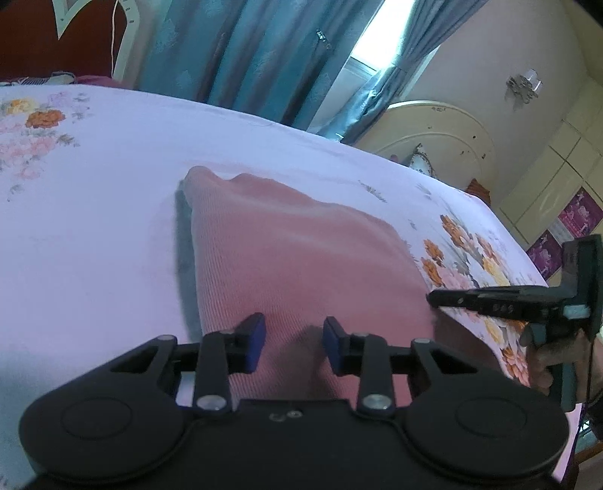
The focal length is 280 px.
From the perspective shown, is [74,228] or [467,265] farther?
[467,265]

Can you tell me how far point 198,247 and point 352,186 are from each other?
328mm

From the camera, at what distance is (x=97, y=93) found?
0.320m

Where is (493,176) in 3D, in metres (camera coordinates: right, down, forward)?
(1.709, -0.650, 1.921)

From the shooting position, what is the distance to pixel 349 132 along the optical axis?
1.358 meters

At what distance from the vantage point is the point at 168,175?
0.850ft

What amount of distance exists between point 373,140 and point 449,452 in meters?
1.679

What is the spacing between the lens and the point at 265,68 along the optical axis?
3.485ft

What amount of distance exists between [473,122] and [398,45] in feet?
2.873

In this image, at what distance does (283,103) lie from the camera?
3.905 feet

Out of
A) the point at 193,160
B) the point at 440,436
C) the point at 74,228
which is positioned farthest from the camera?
the point at 193,160

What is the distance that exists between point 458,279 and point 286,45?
46.54 inches

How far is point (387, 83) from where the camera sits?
121.2 centimetres

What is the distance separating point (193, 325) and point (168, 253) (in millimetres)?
63

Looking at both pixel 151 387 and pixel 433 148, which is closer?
pixel 151 387

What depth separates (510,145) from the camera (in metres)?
1.734

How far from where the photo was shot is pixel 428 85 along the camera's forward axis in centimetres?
134.2

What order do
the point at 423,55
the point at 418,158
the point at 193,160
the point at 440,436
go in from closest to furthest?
1. the point at 440,436
2. the point at 193,160
3. the point at 423,55
4. the point at 418,158

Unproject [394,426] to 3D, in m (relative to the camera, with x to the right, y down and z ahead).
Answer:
(0.022, 0.039, 0.051)

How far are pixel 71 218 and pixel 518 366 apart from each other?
0.603m

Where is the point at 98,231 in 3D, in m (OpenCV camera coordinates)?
(-0.151, -0.015, 0.174)

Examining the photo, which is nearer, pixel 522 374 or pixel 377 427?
pixel 377 427

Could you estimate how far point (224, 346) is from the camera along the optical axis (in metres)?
0.091
